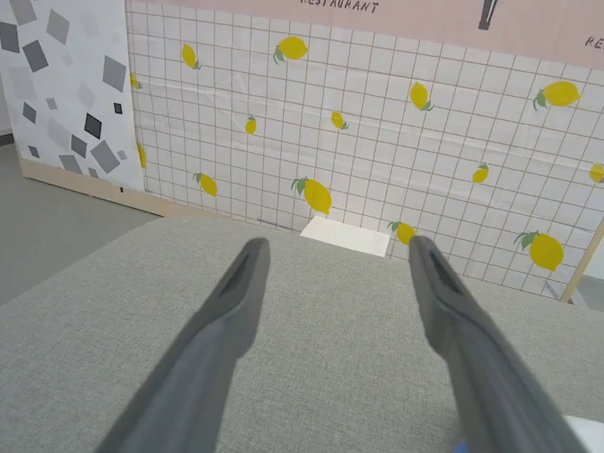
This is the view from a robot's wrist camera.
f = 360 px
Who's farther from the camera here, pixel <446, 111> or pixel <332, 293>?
pixel <446, 111>

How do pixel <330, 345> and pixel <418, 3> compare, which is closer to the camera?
pixel <330, 345>

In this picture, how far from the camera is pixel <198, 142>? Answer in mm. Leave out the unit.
1041

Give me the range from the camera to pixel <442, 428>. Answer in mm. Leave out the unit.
236

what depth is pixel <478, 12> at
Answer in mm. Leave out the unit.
685

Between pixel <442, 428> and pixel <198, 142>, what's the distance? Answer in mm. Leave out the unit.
975

